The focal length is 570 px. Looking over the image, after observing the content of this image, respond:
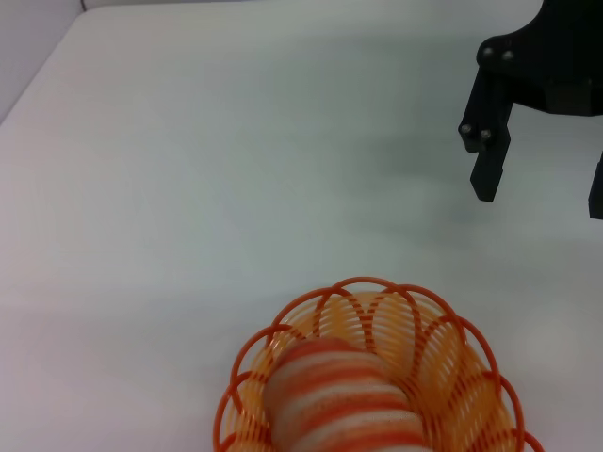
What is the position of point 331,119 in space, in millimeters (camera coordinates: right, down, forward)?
(29, -90, 471)

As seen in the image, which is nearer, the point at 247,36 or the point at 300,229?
the point at 300,229

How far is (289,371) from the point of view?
25.5 cm

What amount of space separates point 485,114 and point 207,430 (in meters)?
0.21

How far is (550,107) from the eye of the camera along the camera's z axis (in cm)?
25.0

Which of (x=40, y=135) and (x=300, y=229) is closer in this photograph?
(x=300, y=229)

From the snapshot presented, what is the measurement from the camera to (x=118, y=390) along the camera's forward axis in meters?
0.32

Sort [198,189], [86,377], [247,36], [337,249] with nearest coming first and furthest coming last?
[86,377], [337,249], [198,189], [247,36]

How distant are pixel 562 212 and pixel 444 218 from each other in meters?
0.08

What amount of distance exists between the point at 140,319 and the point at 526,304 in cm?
22.7

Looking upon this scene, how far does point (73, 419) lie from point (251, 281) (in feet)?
0.41

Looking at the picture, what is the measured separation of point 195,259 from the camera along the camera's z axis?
1.237 ft

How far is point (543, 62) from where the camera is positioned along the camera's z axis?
238 mm

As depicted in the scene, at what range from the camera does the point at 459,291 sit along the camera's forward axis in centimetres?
34.4

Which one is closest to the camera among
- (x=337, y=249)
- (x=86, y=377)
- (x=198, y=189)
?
(x=86, y=377)

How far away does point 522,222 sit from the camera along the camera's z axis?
0.38m

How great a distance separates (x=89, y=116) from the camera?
0.50 meters

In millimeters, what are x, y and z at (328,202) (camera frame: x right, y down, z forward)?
(23, -18, 404)

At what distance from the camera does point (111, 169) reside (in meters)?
0.45

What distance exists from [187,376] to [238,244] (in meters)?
0.10

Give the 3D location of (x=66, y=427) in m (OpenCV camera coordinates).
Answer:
(-0.120, 0.104, 0.304)

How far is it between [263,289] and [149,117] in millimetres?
217
